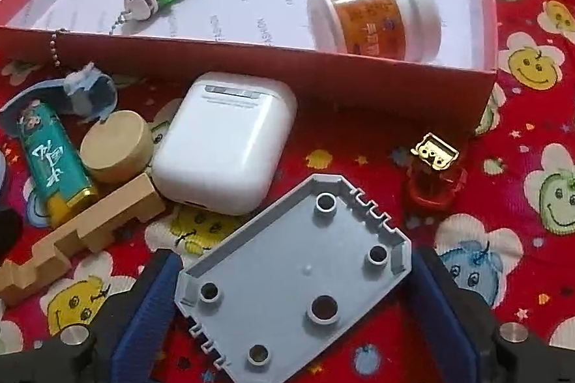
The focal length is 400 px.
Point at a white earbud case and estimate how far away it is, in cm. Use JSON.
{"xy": [225, 148], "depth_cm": 13.0}
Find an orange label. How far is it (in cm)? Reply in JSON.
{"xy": [375, 14], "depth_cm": 13.4}
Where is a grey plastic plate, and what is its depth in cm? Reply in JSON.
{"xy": [296, 286], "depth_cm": 11.4}
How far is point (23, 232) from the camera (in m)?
0.136
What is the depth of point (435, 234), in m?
0.126
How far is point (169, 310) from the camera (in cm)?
10.3
